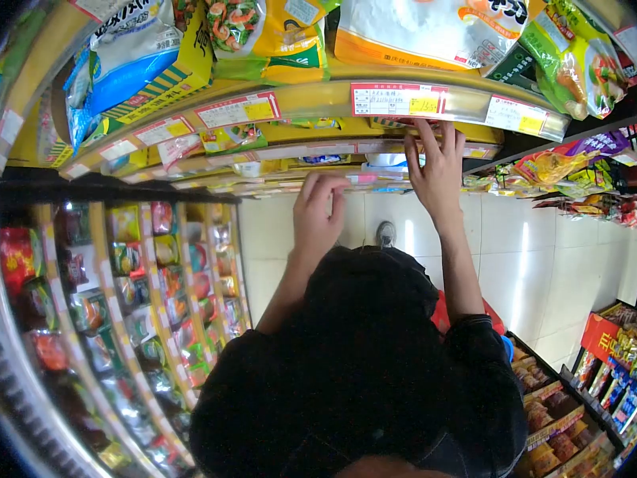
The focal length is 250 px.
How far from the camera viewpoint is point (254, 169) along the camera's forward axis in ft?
1.89

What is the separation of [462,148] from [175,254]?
1064mm

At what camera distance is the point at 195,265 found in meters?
1.06

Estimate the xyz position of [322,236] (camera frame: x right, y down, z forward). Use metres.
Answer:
(0.006, -0.004, 0.363)

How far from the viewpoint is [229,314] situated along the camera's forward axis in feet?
4.44

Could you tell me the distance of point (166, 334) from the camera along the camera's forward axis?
781 millimetres

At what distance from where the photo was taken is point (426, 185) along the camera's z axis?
12.66 inches

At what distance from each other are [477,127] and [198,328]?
1231 mm

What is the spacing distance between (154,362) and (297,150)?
94.2cm

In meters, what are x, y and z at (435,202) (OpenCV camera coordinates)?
(0.172, -0.053, 0.328)

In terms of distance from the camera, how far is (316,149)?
415mm

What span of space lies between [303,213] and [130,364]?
2.496 feet

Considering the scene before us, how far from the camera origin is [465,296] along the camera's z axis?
1.166 ft

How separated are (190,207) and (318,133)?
36.29 inches

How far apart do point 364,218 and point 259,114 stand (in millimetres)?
1281

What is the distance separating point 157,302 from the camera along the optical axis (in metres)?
0.76

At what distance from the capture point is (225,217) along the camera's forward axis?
139.9 centimetres

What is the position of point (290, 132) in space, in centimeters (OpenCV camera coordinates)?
(-5.0, -19.1, 40.7)
